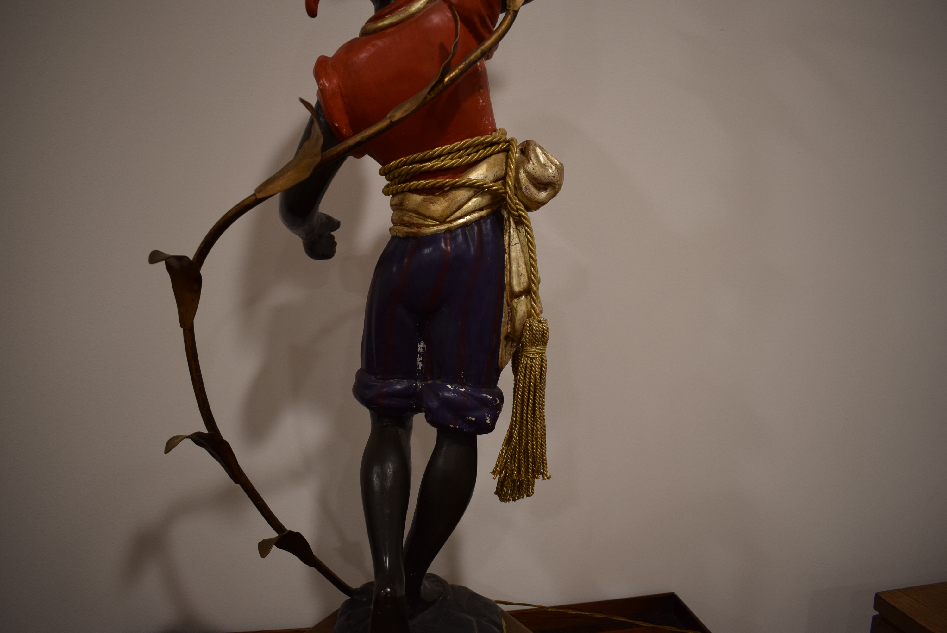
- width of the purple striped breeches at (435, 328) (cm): 12.0
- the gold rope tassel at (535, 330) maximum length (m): 0.327
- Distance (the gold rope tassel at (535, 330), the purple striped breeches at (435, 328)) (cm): 9.0
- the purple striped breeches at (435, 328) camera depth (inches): 22.6
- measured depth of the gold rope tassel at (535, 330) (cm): 58.3
